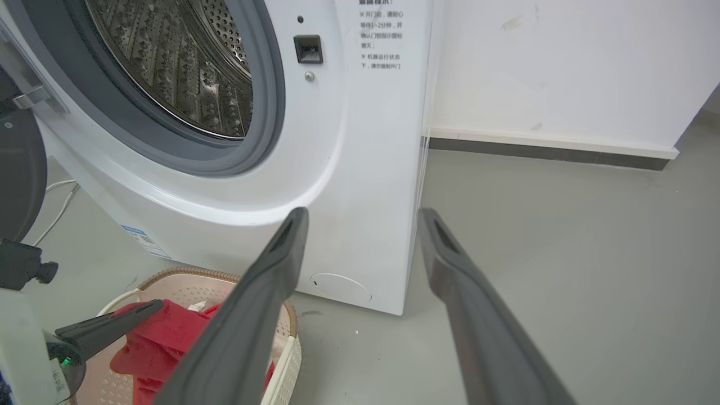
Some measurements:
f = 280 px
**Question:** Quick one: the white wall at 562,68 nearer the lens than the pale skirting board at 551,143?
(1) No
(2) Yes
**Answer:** (2)

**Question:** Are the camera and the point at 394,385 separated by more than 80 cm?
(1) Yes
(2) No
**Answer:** (2)

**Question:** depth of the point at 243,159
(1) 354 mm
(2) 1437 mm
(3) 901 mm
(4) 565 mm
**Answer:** (1)

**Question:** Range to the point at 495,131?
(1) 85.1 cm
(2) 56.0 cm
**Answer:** (1)

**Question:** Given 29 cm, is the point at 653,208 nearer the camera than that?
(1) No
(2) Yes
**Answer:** (1)

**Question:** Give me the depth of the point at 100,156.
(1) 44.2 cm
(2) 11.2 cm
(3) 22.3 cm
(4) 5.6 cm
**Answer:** (1)

